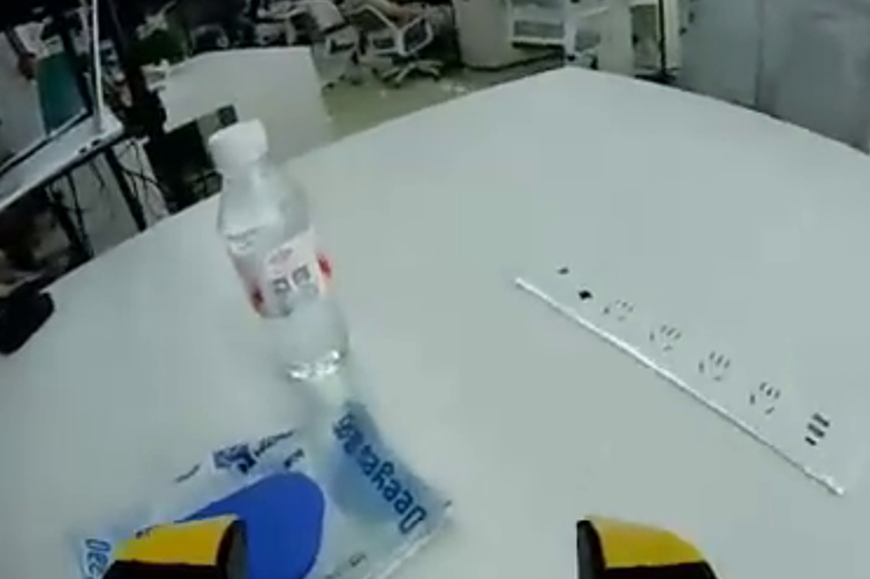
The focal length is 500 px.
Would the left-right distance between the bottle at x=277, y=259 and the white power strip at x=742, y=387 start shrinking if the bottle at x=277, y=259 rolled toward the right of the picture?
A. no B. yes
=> B
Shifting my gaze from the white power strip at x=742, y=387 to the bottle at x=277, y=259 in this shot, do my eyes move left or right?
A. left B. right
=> A
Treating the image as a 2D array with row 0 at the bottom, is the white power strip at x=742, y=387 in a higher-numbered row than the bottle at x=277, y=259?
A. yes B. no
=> B
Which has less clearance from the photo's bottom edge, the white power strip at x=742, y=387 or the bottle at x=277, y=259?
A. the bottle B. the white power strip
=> B
